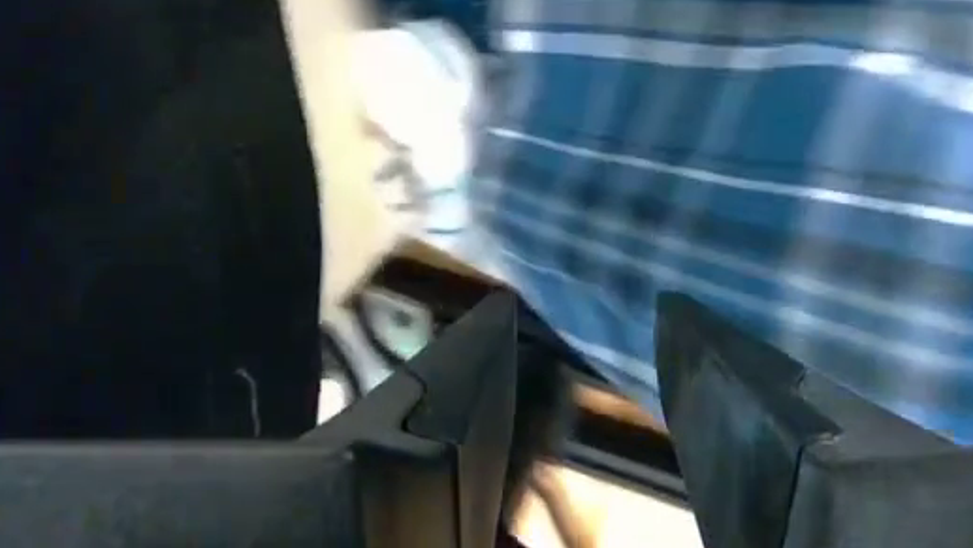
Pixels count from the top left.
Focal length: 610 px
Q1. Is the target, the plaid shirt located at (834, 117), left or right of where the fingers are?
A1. right

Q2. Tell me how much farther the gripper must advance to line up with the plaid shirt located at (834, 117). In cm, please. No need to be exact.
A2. 2cm

